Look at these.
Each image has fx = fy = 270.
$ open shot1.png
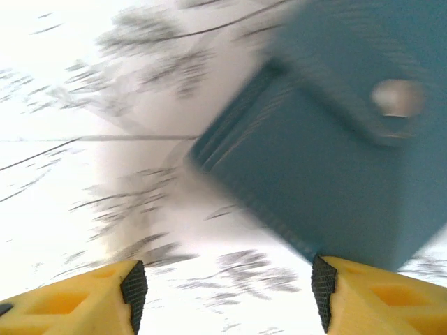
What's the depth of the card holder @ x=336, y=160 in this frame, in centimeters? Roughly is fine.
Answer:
Depth: 9 centimetres.
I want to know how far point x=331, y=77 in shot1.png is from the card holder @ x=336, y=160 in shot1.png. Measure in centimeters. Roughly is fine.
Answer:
Looks like 3 centimetres.
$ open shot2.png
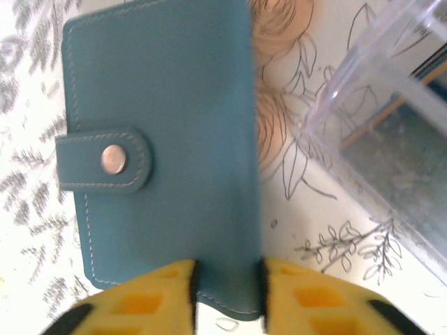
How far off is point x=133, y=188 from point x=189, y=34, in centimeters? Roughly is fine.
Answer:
Approximately 5 centimetres.
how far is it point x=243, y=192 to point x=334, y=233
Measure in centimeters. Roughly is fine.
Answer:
I'd say 3 centimetres.
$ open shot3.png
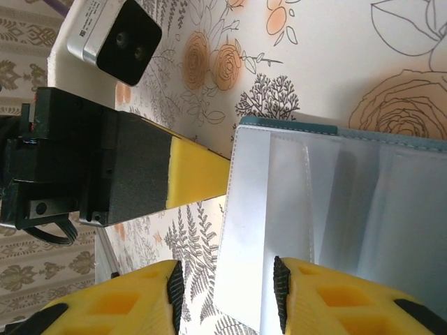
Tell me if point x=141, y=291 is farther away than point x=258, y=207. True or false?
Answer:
false
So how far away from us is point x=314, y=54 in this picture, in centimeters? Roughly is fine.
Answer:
About 11 centimetres.
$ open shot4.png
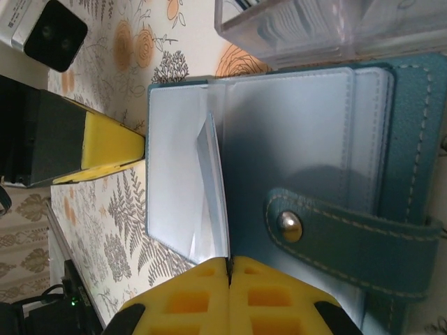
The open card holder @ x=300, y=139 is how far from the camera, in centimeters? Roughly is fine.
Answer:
It's roughly 9 centimetres from the lens.
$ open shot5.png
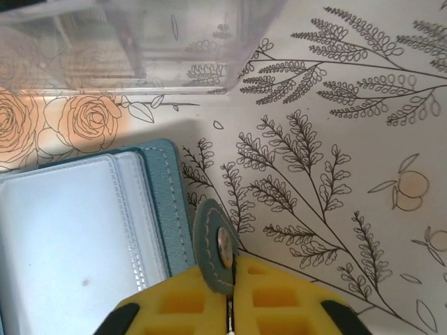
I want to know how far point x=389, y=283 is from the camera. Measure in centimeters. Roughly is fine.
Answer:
The camera is 9 centimetres from point x=389, y=283.
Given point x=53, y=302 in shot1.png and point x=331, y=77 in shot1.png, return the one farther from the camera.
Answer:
Point x=331, y=77 in shot1.png sits farther back.
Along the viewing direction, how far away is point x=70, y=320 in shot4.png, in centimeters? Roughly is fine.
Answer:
I'd estimate 37 centimetres.
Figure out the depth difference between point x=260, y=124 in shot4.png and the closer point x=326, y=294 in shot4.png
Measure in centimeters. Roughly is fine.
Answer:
My estimate is 4 centimetres.
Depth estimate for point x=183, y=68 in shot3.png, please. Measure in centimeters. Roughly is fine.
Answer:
21 centimetres or so.
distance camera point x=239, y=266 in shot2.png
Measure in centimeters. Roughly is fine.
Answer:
Point x=239, y=266 in shot2.png sits about 9 centimetres away.
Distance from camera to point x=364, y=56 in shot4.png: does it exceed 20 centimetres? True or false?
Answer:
false
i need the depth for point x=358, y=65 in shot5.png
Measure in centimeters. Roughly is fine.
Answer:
It's roughly 9 centimetres from the lens.
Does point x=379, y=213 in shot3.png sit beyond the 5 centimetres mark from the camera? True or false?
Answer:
true
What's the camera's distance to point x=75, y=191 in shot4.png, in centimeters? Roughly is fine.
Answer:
It's about 39 centimetres away.
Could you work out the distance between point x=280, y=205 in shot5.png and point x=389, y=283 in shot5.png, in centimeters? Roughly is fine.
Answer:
roughly 4 centimetres
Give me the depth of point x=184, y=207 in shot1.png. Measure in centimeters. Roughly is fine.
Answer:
Depth: 10 centimetres.
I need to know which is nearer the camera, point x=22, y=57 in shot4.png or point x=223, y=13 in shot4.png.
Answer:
The closer one is point x=223, y=13 in shot4.png.
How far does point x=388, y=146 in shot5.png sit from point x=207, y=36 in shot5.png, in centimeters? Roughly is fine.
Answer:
It comes to 7 centimetres.
